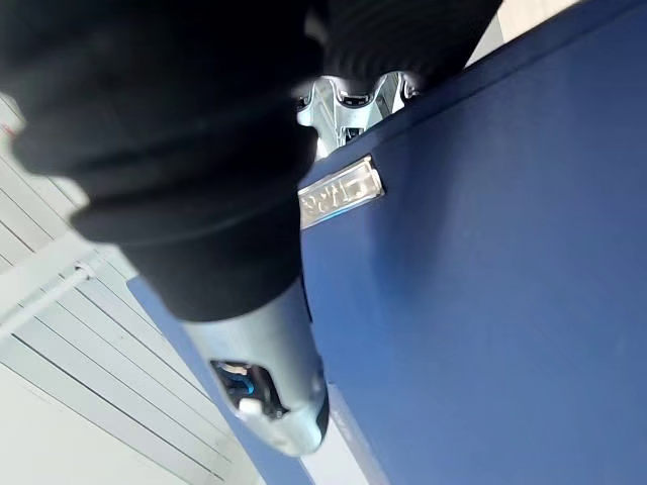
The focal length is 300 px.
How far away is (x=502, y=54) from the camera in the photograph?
0.063m

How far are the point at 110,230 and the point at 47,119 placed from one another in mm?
19

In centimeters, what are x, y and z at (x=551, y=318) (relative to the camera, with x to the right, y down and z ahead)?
(6.0, 1.6, 7.7)

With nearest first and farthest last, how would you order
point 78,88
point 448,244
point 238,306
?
point 78,88
point 238,306
point 448,244

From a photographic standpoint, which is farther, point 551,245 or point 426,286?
point 426,286

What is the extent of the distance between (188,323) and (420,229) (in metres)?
0.065

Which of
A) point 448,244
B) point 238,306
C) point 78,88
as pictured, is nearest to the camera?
point 78,88

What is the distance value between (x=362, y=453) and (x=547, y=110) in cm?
14.3

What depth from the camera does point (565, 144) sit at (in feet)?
0.204

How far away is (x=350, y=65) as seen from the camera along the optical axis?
8.4 centimetres

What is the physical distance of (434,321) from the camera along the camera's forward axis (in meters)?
0.095

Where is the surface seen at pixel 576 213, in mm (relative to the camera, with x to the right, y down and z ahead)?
(57, -9, 66)

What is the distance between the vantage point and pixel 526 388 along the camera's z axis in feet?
0.294

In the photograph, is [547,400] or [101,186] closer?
[101,186]

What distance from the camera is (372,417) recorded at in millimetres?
127

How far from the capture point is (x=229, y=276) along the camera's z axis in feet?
0.183

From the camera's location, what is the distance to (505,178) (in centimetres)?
7.0

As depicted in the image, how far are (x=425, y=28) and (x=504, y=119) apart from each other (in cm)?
2.6

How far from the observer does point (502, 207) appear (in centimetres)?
7.3

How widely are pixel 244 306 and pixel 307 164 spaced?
30 millimetres

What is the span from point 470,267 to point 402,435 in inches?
3.21

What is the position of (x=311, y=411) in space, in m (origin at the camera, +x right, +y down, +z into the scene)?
(-0.001, 0.042, 0.082)

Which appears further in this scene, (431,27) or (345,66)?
(345,66)
